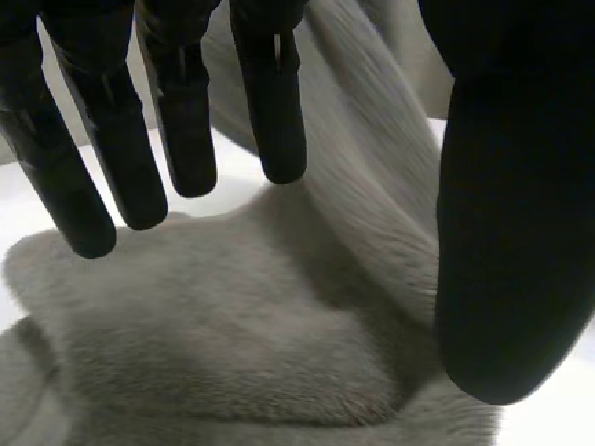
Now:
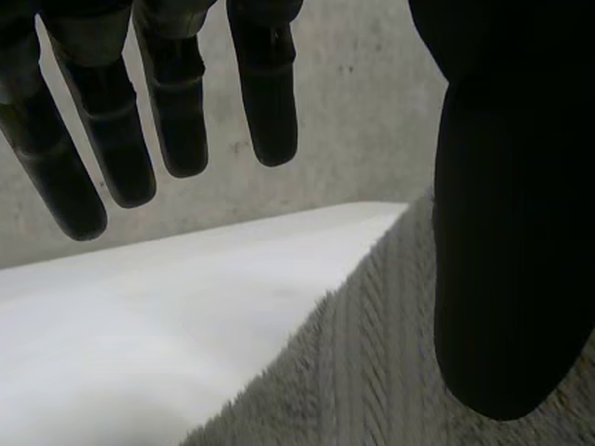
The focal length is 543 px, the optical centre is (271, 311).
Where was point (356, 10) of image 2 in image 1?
out of view
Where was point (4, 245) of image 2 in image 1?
out of view
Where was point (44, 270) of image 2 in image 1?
out of view
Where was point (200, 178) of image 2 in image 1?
hidden
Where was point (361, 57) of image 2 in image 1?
out of view
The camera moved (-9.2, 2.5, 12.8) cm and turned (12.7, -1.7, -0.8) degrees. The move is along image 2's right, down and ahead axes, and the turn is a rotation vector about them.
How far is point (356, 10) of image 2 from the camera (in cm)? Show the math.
Match in image 1: out of view, so can't triangulate
Estimated depth ~ 83.1 cm
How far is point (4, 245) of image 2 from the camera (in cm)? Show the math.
Match in image 1: out of view, so can't triangulate
Estimated depth ~ 59.2 cm
